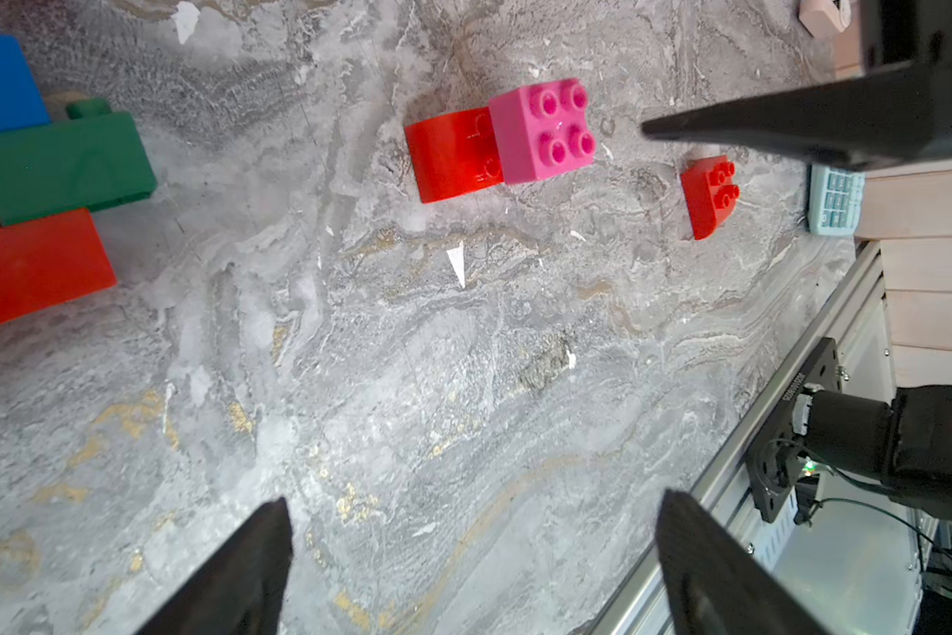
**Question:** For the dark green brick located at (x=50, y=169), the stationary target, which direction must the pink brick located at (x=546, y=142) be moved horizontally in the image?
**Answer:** left

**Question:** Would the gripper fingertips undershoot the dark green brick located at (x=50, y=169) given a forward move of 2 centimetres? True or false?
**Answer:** true

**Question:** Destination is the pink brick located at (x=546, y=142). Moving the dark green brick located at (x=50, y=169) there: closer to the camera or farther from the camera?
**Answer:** farther

